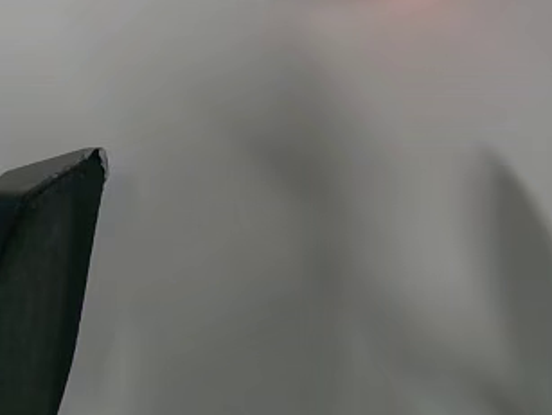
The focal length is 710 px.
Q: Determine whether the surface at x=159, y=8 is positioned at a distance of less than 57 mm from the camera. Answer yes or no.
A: no
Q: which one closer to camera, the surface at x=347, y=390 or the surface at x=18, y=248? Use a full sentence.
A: Looking at the surface at x=347, y=390 and the surface at x=18, y=248, what sits nearer the lens is the surface at x=18, y=248.
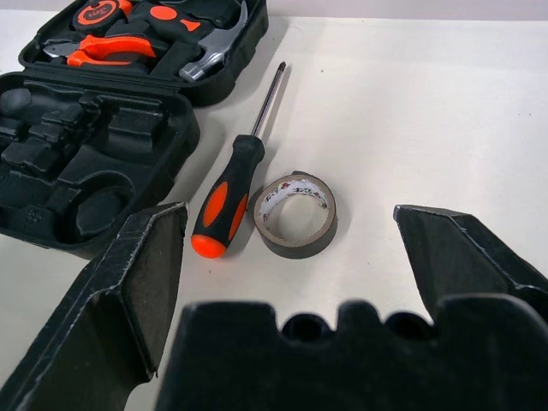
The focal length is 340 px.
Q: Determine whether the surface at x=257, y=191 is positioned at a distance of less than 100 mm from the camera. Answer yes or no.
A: no
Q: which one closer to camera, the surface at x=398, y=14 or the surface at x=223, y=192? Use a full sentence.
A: Looking at the surface at x=398, y=14 and the surface at x=223, y=192, what sits nearer the lens is the surface at x=223, y=192.
